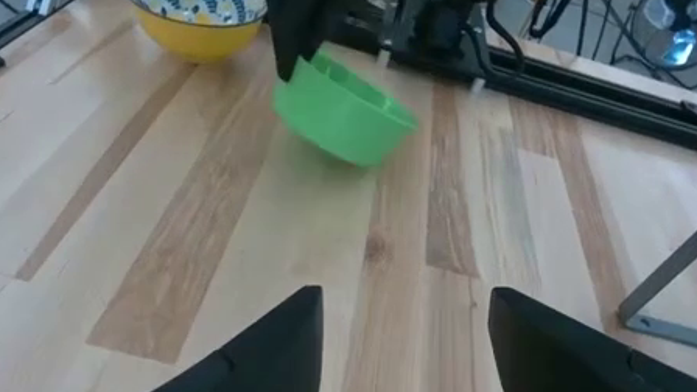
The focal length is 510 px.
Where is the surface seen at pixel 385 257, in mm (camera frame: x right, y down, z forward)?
(25, 42, 345)

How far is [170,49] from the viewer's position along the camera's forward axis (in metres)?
0.441

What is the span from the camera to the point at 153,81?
431 millimetres

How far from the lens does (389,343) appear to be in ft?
0.967

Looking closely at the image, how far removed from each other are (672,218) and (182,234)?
0.433m

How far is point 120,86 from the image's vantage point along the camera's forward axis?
41.7 centimetres

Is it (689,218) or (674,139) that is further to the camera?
(674,139)

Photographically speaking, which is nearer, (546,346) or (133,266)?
(546,346)

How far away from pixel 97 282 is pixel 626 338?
341mm

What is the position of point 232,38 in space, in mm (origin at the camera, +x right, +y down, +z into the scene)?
(-98, -134, 440)

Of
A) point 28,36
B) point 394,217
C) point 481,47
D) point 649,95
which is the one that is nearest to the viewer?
point 394,217

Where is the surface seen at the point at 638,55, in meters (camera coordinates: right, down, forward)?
(1.811, -0.876, 3.144)

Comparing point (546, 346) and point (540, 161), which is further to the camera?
point (540, 161)

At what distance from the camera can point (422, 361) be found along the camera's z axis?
0.291 meters

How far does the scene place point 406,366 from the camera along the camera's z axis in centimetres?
28.6

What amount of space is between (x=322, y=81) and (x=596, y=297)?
0.819 feet

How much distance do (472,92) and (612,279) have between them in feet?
0.838

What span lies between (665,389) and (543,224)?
37.2 centimetres

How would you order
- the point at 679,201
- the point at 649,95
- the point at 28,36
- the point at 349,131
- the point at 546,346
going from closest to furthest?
the point at 546,346 → the point at 349,131 → the point at 28,36 → the point at 679,201 → the point at 649,95

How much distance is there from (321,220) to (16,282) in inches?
7.18

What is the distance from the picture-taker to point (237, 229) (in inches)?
13.09

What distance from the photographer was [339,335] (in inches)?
11.45

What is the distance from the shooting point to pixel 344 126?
1.118 ft
